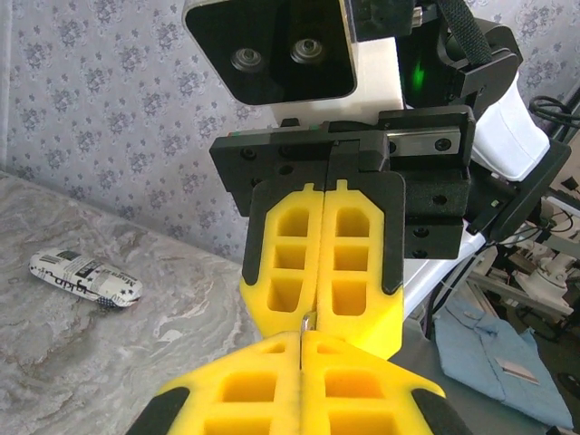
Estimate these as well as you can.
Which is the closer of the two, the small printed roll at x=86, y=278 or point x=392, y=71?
point x=392, y=71

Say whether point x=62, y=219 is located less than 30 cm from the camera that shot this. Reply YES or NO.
NO

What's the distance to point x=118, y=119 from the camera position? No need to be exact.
72 cm

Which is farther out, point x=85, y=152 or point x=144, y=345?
point x=85, y=152

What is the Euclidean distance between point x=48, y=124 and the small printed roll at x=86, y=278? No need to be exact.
42 cm

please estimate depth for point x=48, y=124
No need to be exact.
73 cm

